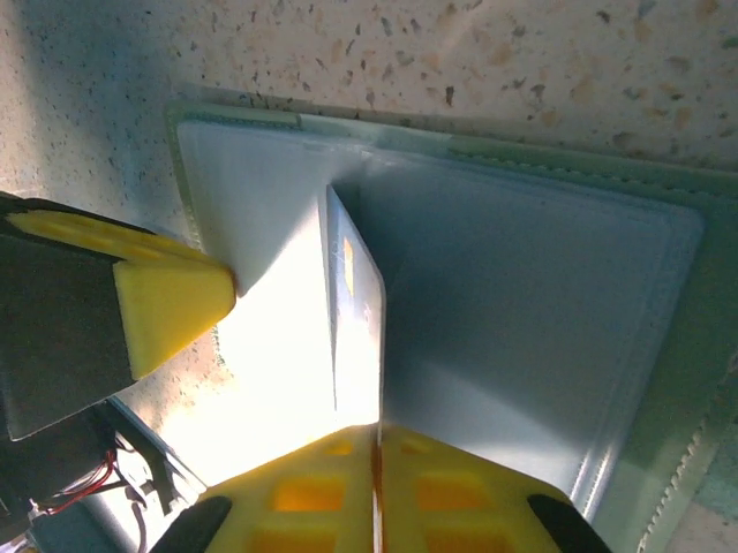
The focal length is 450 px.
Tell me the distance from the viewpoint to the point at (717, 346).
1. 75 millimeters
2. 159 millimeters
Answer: 1. 75 millimeters
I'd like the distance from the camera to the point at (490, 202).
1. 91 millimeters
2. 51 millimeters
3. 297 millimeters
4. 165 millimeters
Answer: 1. 91 millimeters
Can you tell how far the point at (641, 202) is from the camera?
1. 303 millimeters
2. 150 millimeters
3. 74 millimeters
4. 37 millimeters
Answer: 3. 74 millimeters
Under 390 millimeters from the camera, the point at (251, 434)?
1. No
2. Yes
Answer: 2. Yes
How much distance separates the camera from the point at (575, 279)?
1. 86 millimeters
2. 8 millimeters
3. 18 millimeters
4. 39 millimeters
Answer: 1. 86 millimeters
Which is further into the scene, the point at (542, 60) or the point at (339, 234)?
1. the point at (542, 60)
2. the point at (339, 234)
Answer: 2. the point at (339, 234)
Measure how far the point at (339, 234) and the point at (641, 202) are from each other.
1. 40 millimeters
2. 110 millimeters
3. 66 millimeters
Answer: 3. 66 millimeters
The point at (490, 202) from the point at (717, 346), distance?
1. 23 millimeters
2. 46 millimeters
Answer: 2. 46 millimeters
